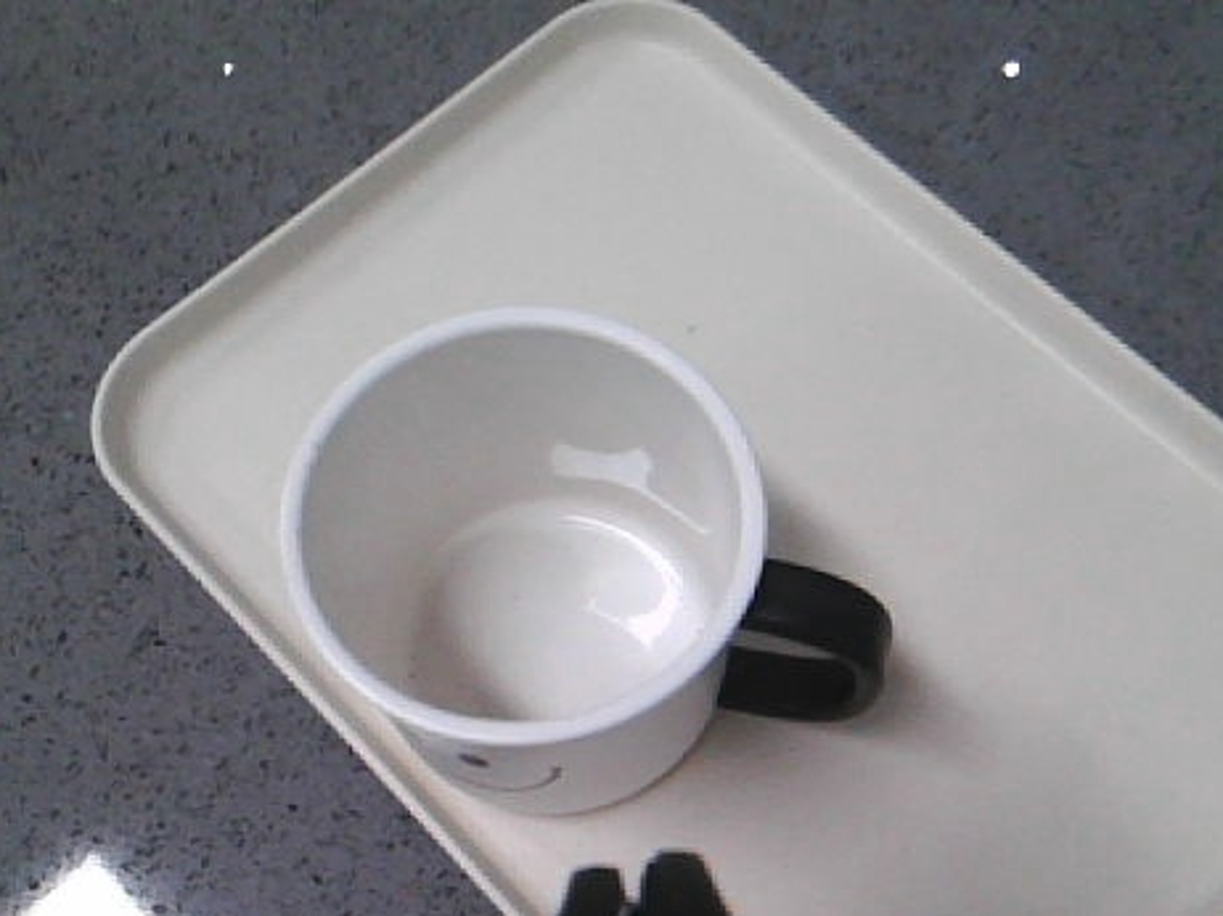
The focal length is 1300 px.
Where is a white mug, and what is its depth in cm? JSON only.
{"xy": [525, 562], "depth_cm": 33.7}
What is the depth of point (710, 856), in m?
0.318
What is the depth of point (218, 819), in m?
0.326
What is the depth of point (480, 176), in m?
0.391
